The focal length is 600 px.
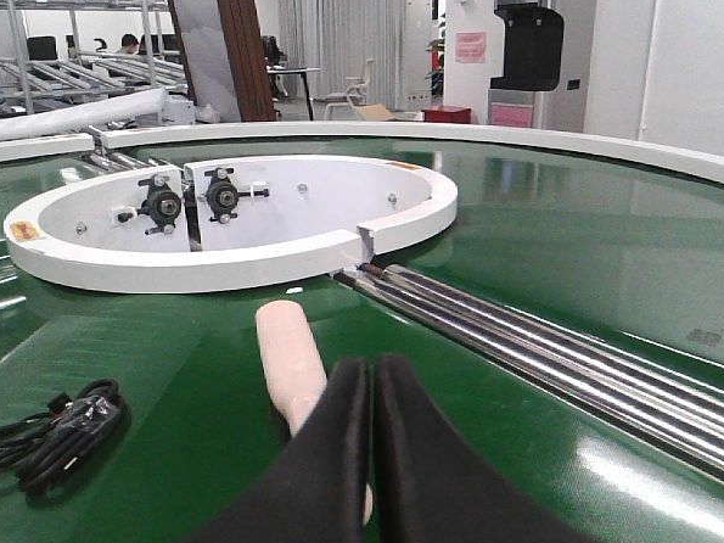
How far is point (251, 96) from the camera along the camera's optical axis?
2.039 m

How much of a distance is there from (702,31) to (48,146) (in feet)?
9.600

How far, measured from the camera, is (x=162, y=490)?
37.5 cm

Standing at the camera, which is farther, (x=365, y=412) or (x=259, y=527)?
(x=365, y=412)

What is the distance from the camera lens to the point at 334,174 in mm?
1144

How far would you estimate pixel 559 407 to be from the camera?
44.4cm

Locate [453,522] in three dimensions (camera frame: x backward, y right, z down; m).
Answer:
(-0.065, 0.010, 0.027)

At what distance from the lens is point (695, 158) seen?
112.5 cm

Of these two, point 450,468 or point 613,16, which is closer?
point 450,468

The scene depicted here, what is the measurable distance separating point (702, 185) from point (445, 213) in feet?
1.766

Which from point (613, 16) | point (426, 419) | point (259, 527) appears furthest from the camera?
point (613, 16)

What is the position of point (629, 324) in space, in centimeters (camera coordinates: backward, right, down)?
(-56.4, 24.9, 4.9)

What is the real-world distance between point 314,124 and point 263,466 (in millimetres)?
1441

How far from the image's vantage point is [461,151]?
56.21 inches

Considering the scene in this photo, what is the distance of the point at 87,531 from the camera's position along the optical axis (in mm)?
346

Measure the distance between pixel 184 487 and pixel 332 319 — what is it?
0.241 m

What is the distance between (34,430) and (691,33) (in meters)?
3.355

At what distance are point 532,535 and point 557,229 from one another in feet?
2.697

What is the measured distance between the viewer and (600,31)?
3264 millimetres

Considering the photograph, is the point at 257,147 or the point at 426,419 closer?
the point at 426,419

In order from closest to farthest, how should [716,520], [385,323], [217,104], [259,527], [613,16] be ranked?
[259,527] → [716,520] → [385,323] → [217,104] → [613,16]

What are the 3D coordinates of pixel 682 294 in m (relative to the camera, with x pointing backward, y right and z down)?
(-0.623, 0.330, 0.023)

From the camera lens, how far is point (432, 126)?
160.9cm
